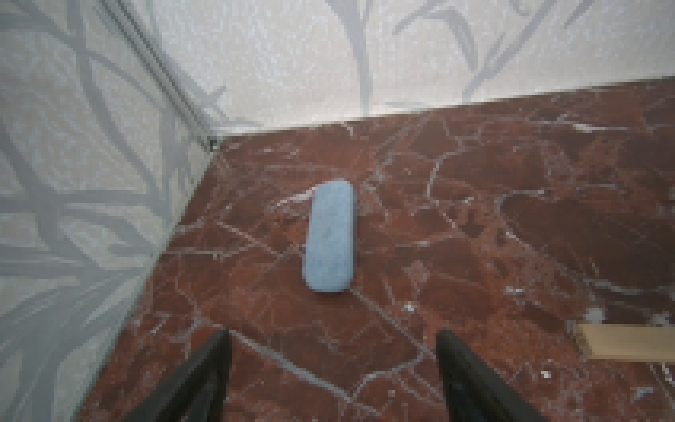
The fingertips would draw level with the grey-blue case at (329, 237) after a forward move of 18.7 cm.
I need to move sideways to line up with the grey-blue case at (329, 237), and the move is 0.5 cm left.
